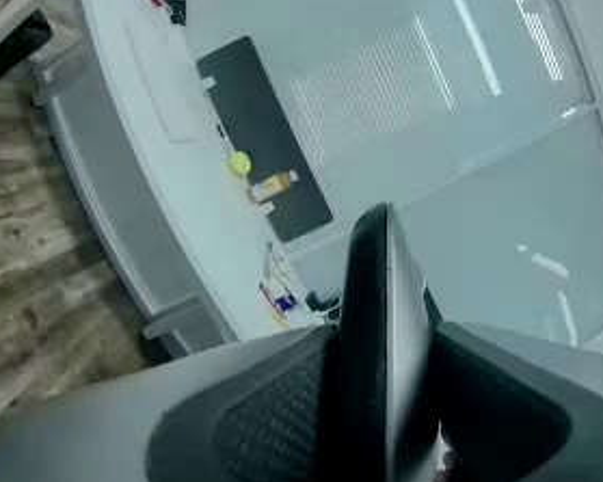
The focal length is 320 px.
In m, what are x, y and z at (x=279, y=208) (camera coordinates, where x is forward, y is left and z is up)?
(1.226, 0.081, 0.117)

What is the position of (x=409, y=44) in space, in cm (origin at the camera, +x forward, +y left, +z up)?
(100.4, -37.2, 71.6)

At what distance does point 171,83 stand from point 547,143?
1409 mm

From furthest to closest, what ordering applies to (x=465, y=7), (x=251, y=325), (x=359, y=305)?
(x=465, y=7) → (x=251, y=325) → (x=359, y=305)

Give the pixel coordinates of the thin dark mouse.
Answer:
[374, 416]

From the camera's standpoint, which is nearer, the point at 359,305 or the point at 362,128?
the point at 359,305

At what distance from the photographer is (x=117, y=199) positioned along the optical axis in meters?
1.373

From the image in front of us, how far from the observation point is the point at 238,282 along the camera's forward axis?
0.861 m

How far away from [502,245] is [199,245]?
1.146 metres

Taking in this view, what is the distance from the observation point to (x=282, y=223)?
4.082ft

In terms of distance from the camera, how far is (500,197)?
1.148 metres

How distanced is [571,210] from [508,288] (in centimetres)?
45.7

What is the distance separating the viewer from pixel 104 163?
132.6cm

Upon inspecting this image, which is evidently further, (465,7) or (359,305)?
(465,7)

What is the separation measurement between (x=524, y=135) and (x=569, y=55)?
1.450 ft

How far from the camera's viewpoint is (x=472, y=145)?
1103mm

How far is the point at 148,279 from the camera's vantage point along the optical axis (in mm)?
1472

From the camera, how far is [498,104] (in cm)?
103.9
